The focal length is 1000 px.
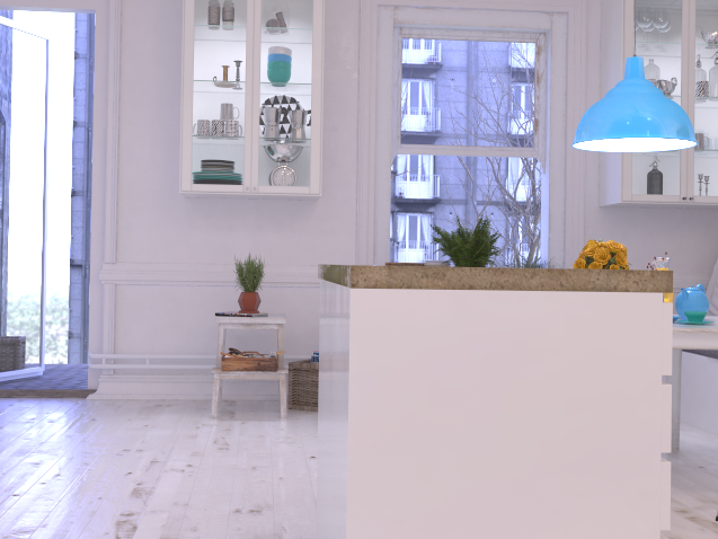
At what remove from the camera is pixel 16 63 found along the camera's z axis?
673 cm

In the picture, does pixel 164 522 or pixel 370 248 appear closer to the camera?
pixel 164 522

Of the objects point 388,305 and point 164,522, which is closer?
point 388,305

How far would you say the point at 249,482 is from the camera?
386 centimetres

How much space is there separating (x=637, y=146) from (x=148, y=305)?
9.99 ft

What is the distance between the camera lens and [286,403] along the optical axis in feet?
19.8

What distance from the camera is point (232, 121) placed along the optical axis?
5.77 m

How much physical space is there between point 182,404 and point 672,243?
128 inches

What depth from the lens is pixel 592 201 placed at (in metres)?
6.39

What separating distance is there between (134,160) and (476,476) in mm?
4557

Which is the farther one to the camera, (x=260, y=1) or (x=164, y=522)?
(x=260, y=1)

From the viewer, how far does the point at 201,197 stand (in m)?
6.15

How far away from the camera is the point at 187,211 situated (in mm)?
6146

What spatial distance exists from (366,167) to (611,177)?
151 cm

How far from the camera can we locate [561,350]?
6.57 ft

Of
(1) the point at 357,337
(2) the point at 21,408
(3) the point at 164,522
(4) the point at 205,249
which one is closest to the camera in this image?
(1) the point at 357,337

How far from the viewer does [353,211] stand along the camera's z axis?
6.24 m

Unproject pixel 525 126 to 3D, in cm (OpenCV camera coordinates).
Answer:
(109, -93, 650)

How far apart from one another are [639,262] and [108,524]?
4.23 meters

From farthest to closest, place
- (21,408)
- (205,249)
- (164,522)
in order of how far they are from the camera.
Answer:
(205,249) > (21,408) > (164,522)

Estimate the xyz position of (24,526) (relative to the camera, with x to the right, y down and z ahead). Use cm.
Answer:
(-106, 81, 317)

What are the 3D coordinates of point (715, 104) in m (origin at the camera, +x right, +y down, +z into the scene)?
(2.16, -1.00, 6.05)

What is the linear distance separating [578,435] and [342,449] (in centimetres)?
49
